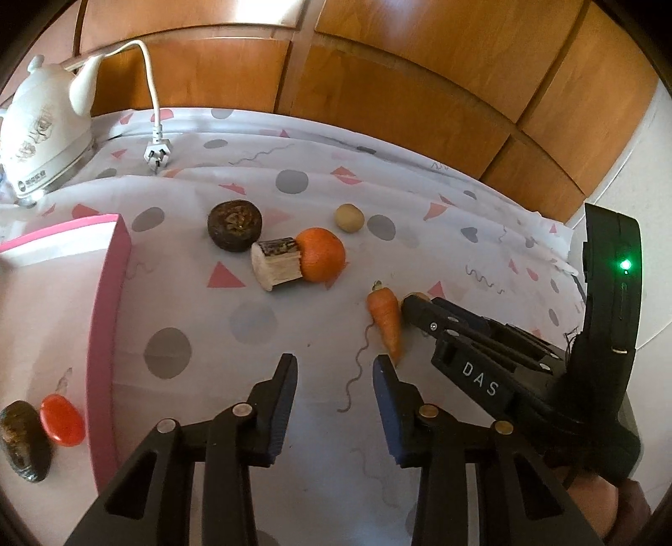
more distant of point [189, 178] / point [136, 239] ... point [189, 178]
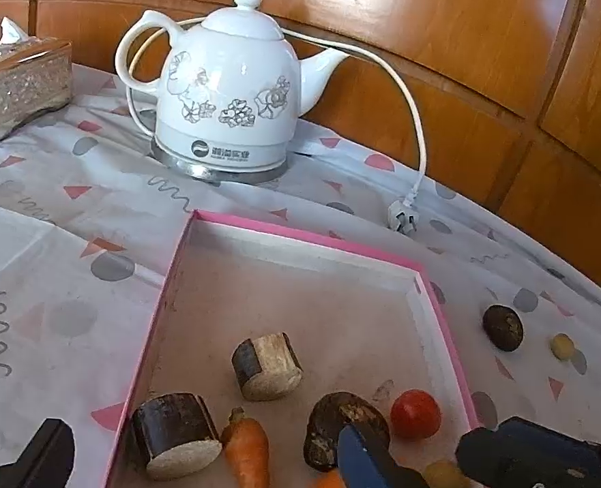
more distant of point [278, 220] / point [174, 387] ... point [278, 220]
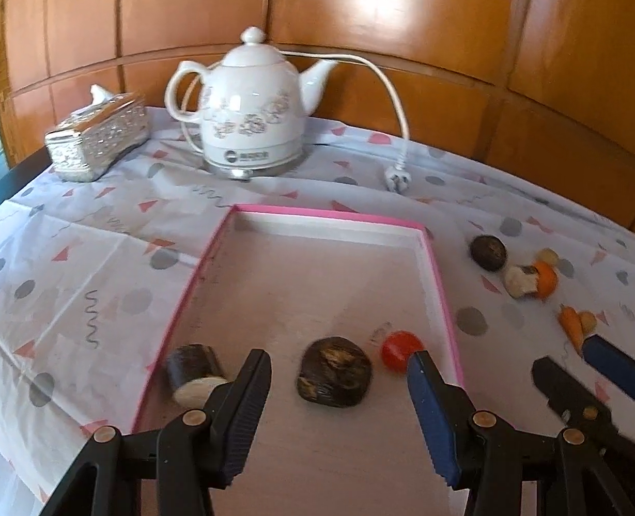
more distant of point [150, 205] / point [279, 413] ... point [150, 205]
